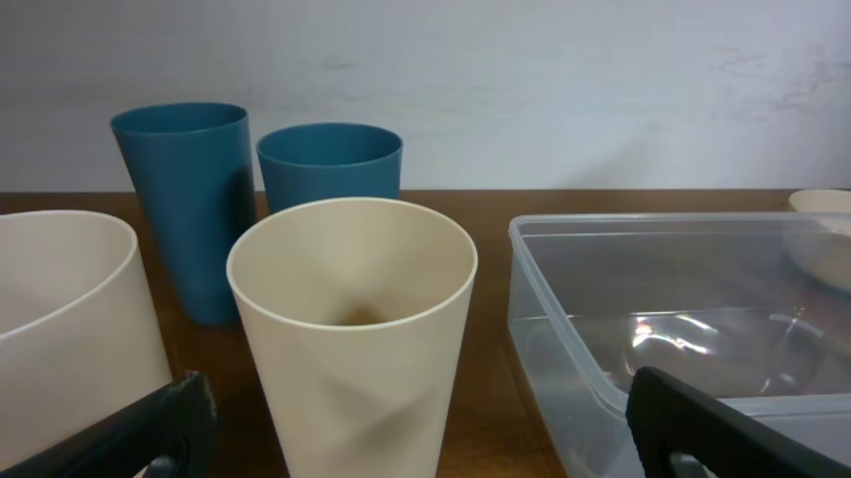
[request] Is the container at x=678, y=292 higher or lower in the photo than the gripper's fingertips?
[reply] higher
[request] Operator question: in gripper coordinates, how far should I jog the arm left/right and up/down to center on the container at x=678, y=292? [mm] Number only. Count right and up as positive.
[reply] +227, -141
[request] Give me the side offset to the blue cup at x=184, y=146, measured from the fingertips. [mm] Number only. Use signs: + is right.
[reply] -159
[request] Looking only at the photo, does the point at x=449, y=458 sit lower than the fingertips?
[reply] yes
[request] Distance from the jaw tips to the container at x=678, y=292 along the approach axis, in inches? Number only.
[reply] 10.1
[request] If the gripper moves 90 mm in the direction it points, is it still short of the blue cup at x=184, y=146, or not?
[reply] yes
